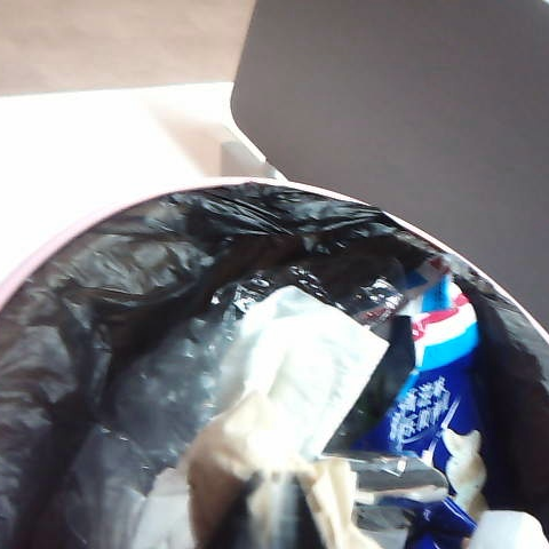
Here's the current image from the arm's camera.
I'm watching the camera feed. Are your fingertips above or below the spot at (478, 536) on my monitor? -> above
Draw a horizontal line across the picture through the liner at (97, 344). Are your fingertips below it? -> yes
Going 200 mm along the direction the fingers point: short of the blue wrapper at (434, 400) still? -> no
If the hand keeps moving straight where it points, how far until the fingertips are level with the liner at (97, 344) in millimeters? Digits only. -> 79
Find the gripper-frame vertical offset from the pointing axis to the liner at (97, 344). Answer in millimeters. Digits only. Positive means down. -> 36
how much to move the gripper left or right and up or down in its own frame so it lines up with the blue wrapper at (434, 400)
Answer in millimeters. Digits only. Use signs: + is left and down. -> [-56, 83]
